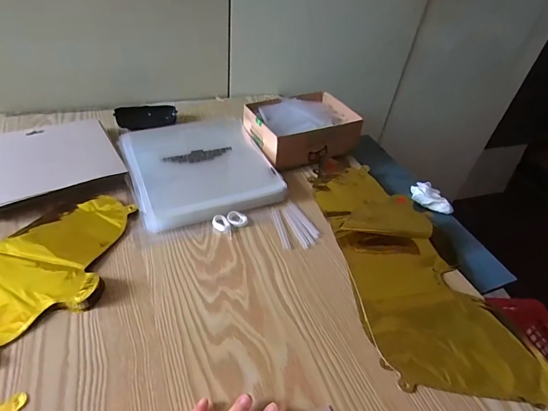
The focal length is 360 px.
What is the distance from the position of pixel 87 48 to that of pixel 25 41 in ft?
0.33

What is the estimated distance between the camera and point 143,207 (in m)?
0.51

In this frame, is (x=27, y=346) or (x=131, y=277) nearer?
(x=27, y=346)

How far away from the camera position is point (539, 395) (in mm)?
383

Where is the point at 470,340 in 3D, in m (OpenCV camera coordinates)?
(0.229, 0.157, 0.417)

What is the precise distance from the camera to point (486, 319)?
1.444 feet

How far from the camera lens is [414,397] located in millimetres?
371

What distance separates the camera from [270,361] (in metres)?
0.38

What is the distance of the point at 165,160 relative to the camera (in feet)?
1.91

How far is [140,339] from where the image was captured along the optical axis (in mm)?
387

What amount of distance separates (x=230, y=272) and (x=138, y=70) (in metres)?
0.51

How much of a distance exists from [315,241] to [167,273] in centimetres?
20.8

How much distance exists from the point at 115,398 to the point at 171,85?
0.62m

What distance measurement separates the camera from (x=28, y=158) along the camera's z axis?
0.57 m

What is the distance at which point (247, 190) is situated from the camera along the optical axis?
0.56 meters

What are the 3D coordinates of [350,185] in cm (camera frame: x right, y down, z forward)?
(13.3, -3.5, 62.0)

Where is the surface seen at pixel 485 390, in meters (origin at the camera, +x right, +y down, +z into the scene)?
(0.228, 0.199, 0.386)

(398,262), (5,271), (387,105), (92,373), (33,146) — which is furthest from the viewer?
(387,105)

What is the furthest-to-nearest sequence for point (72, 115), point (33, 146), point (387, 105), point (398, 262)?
point (387, 105)
point (72, 115)
point (33, 146)
point (398, 262)

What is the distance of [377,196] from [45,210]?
1.656 ft

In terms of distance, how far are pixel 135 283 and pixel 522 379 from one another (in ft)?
1.49

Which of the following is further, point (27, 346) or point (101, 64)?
point (101, 64)

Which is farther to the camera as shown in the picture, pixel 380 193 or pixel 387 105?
pixel 387 105
